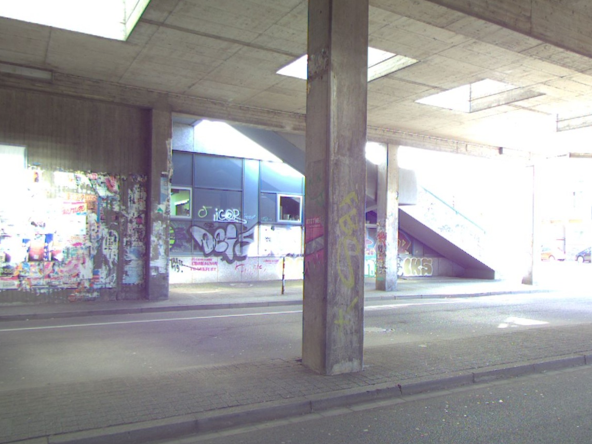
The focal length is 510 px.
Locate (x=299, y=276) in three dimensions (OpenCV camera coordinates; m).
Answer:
(0.04, 0.57, 5.57)

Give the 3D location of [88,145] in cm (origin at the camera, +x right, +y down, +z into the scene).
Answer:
(-471, -167, 1203)

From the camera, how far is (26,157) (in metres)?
11.4

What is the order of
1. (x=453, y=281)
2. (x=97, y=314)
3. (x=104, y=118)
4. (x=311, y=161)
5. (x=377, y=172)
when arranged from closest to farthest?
(x=311, y=161), (x=97, y=314), (x=104, y=118), (x=377, y=172), (x=453, y=281)

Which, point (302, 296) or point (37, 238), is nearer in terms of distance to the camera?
point (302, 296)

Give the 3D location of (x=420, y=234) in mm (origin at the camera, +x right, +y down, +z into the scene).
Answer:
(5088, 495, 20462)

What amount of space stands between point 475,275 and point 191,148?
474 inches

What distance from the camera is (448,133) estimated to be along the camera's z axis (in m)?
16.8

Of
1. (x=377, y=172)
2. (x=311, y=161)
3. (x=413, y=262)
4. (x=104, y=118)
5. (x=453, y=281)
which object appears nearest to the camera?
(x=311, y=161)

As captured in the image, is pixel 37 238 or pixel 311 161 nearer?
pixel 311 161

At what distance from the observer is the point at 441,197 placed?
21886 mm

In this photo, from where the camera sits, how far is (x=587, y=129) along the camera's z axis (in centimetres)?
1525

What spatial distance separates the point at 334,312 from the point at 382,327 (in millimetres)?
3634

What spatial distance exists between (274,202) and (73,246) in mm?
7633

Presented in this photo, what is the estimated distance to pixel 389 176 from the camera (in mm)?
15930

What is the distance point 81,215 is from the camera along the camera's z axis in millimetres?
11969

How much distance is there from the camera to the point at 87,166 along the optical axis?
12.0 meters

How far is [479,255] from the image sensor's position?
20248 millimetres

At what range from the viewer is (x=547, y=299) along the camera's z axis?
12866mm

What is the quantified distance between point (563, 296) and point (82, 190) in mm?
12780

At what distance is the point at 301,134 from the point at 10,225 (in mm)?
8505

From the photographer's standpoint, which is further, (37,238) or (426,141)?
(426,141)

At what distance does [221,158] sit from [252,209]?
195 centimetres
